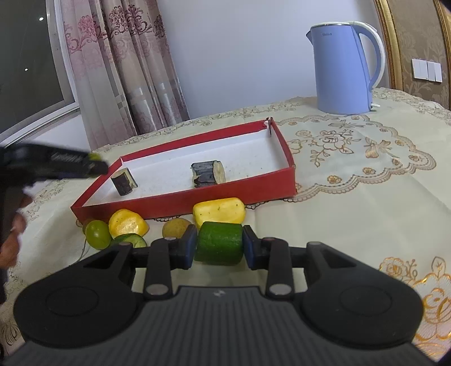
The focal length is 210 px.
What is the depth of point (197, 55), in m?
1.154
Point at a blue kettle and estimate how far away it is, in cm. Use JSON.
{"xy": [345, 84], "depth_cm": 38.8}
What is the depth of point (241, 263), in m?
0.160
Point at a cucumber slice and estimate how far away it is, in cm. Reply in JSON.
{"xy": [220, 247], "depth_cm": 12.3}
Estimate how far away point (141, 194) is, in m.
0.304
